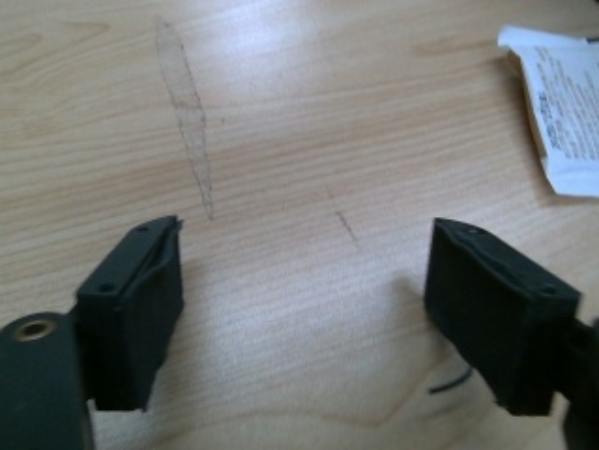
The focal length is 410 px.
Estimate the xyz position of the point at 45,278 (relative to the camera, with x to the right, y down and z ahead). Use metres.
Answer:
(-0.071, 0.015, 0.108)

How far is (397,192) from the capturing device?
0.128 metres

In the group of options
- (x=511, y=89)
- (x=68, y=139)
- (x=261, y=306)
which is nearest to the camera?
(x=261, y=306)

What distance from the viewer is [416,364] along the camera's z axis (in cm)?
10.5

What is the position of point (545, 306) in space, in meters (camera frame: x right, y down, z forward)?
(0.038, 0.013, 0.066)

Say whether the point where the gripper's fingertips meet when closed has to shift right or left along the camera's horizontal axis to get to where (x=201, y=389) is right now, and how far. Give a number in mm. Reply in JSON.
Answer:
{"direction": "left", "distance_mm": 25}

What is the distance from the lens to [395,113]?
143mm

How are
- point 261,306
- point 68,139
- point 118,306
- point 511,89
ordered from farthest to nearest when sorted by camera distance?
point 511,89, point 68,139, point 261,306, point 118,306

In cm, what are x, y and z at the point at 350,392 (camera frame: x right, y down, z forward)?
(1.2, 4.1, 10.1)

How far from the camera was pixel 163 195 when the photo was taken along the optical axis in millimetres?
122

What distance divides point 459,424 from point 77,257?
0.357ft

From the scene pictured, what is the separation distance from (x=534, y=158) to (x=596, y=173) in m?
0.018

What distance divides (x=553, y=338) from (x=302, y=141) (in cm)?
9.0

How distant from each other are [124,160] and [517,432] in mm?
131

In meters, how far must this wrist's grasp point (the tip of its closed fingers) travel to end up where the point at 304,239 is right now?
0.006

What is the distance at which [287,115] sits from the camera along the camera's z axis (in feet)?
0.459

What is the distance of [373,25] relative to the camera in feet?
0.541

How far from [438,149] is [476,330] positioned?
7.4cm

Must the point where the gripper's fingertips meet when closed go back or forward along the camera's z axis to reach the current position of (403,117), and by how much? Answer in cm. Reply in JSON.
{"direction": "forward", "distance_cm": 2.9}

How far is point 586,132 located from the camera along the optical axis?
13.9 cm

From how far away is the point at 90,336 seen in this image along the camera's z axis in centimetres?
6.4

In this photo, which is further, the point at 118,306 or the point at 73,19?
the point at 73,19

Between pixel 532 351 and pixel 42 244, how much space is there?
12.2cm

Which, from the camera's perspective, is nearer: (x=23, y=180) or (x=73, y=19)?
(x=23, y=180)

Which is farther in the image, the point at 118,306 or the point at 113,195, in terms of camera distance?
the point at 113,195

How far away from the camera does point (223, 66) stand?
0.149m

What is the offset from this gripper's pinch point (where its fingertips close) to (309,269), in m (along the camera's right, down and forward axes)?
(0.002, 0.005, 0.001)
